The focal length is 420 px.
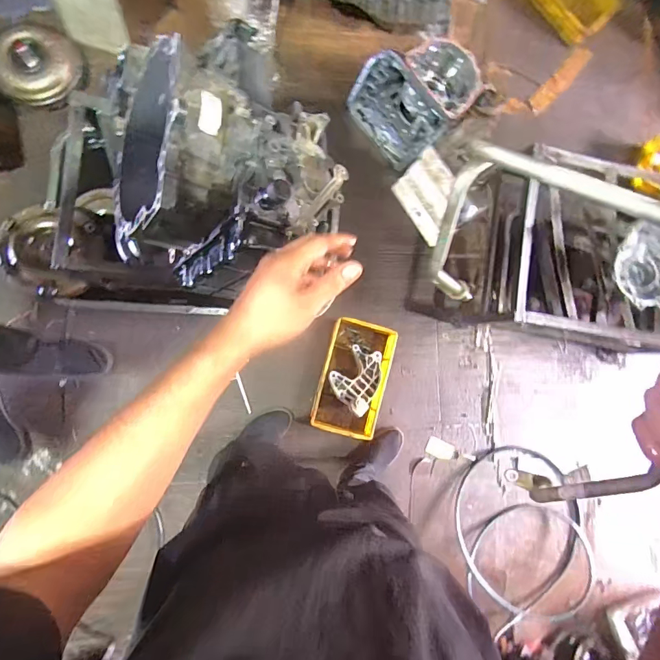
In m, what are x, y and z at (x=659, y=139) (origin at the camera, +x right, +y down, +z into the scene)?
(1.177, -0.683, 1.490)

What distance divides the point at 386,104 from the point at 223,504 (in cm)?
139.1

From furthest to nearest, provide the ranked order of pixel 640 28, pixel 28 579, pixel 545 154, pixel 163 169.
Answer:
pixel 640 28
pixel 545 154
pixel 163 169
pixel 28 579

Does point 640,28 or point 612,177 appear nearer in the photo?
point 612,177

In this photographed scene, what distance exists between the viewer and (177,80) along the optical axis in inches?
25.02

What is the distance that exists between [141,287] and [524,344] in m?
1.237

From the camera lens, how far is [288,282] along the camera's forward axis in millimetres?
369

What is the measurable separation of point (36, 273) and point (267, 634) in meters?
1.207

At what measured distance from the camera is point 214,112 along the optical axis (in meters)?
0.687

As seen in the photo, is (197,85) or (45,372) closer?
(197,85)

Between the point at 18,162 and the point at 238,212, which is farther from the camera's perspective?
the point at 18,162

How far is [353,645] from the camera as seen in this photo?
0.256 metres

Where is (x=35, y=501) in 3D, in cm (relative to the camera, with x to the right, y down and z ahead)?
(-21.2, 12.4, 30.0)

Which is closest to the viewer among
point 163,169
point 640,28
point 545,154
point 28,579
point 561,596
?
point 28,579

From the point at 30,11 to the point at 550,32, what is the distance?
185.5 cm

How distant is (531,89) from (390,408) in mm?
1431

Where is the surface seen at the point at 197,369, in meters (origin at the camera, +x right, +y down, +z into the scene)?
(-0.109, 0.032, 0.341)

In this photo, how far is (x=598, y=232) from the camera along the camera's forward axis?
1306 millimetres

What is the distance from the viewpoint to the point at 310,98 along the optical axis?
1526 mm

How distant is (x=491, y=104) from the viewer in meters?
1.320

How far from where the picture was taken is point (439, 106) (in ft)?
4.080

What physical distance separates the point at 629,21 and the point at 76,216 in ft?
6.578

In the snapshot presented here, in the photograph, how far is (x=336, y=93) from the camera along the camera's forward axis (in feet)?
4.955
